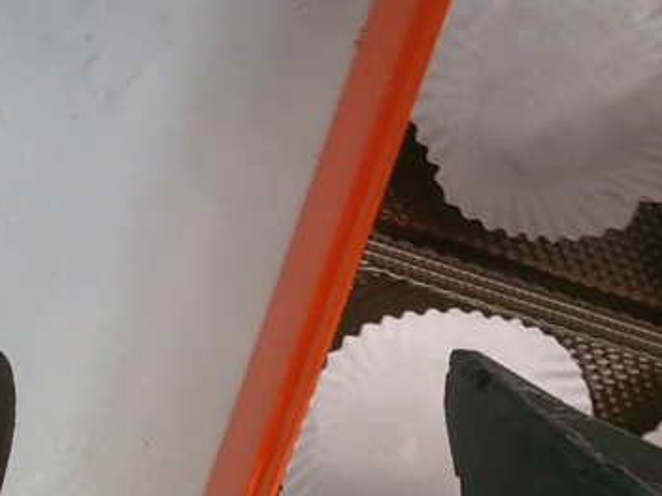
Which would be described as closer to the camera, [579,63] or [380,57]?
[380,57]

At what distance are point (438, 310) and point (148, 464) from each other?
0.320 feet

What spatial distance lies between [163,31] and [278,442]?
4.50 inches

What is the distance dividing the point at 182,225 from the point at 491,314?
9.1 cm

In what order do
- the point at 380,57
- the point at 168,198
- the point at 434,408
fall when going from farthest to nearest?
the point at 434,408 > the point at 168,198 > the point at 380,57

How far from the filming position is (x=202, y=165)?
8.99 inches

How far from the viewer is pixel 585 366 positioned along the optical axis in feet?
0.818

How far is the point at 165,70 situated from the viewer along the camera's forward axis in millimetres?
222

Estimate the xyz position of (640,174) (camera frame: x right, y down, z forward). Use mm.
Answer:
(84, -20, 235)

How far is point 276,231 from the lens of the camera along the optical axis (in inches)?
9.30

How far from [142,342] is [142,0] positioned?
96 mm

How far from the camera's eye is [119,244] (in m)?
0.226

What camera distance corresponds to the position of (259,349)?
0.756 ft

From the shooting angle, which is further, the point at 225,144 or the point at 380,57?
the point at 225,144

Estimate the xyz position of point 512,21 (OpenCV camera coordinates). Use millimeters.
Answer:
(47, -60, 224)

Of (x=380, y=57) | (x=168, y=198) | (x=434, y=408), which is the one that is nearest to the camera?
(x=380, y=57)

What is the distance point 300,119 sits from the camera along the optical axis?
23.3 cm

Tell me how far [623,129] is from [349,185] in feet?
0.299

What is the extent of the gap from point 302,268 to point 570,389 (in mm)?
93

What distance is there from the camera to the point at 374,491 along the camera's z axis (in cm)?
24.7

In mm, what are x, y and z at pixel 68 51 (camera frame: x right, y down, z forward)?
(-72, -53, 215)

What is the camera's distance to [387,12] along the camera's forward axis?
21.3cm
